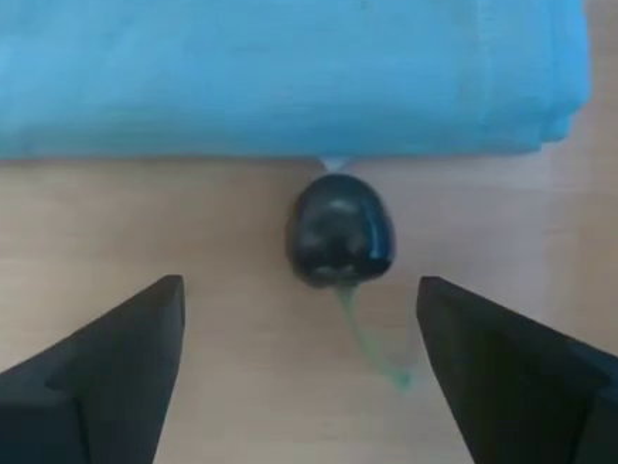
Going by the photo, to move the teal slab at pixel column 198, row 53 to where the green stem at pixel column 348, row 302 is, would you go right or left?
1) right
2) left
1
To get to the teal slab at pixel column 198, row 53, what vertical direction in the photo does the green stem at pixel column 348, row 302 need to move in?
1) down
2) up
2
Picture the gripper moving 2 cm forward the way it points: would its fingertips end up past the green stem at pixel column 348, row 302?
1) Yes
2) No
1
